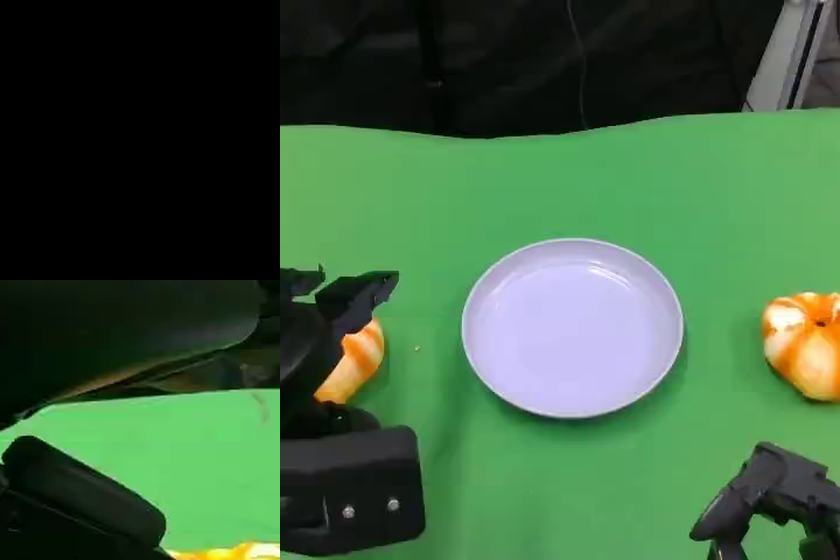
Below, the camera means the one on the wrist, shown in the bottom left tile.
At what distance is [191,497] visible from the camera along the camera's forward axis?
1.393ft

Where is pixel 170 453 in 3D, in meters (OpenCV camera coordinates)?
(0.027, 0.030, 0.503)

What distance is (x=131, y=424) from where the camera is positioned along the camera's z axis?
1.920ft

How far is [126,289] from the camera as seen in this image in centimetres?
7.4

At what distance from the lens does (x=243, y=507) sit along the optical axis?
392 millimetres

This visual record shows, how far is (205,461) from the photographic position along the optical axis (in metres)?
0.47

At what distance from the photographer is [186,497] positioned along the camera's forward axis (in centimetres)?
42.6

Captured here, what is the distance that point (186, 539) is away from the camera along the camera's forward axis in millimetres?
377

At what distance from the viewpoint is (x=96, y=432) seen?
591 mm

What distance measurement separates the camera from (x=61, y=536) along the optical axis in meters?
0.09
